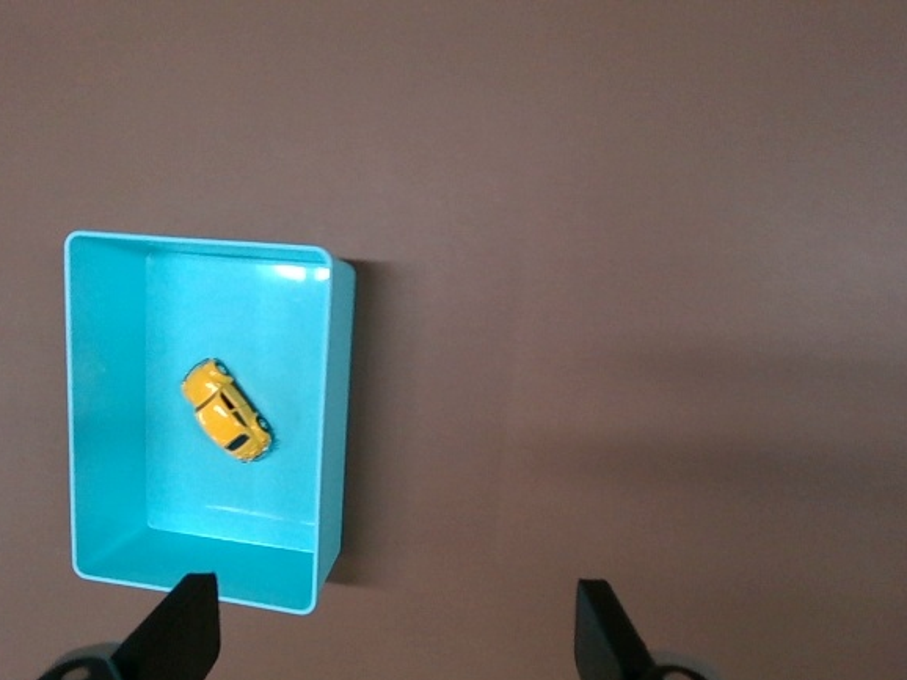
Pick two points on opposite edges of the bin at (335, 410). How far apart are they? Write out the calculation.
Actual size: about 25.2 cm
Edges: (67, 416), (346, 431)
Apparent size = sqrt((346 - 67)^2 + (431 - 416)^2) = 279 px
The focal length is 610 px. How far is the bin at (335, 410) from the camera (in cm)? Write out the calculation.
Distance = focal length * actual size / apparent size = 610 * 25.2 / 279 = 55.1 cm
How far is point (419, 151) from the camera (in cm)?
56.3
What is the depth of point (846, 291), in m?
0.525
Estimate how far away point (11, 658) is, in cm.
72.0
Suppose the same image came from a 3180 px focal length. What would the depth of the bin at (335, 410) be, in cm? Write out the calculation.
Distance = focal length * actual size / apparent size = 3180 * 25.2 / 279 = 287.2 cm
